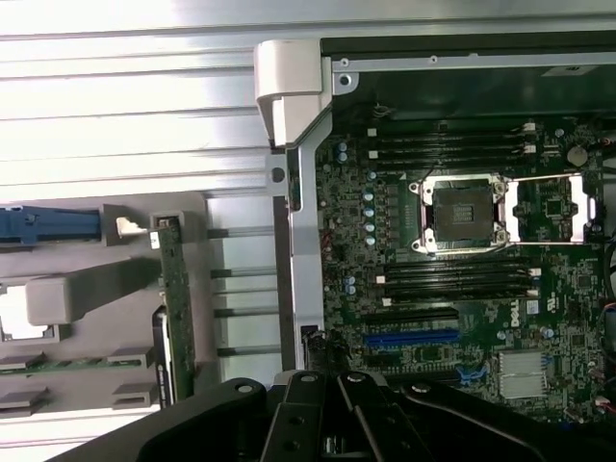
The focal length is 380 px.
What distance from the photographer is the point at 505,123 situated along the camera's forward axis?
0.356m

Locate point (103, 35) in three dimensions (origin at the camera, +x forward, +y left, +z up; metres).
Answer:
(0.365, 0.199, 0.195)

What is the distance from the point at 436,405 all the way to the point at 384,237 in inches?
10.66

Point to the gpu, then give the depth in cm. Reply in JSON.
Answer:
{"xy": [175, 288], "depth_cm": 31.2}

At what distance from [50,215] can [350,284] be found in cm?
24.6

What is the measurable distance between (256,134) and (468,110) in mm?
197

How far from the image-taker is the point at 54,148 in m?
0.368

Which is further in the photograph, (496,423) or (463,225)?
(463,225)

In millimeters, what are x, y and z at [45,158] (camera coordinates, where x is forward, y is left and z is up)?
(369, 257, 76)

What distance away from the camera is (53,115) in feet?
1.205

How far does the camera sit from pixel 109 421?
37.7 cm

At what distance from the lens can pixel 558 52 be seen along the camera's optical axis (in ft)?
0.689

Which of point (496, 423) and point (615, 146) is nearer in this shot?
point (496, 423)

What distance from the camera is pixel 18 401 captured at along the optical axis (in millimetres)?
342

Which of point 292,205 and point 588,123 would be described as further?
point 588,123

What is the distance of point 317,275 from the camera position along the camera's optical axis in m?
0.210

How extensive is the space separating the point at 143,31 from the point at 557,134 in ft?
1.353

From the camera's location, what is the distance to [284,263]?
1.177ft
